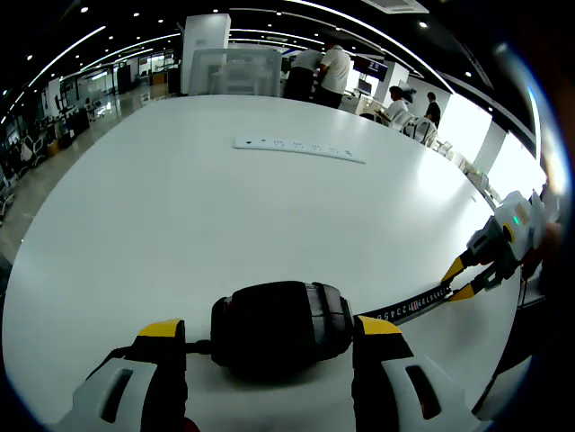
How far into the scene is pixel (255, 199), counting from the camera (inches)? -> Close to 9.5 inches.
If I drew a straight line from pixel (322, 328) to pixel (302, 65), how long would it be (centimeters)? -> Best guess: 306.2 centimeters.
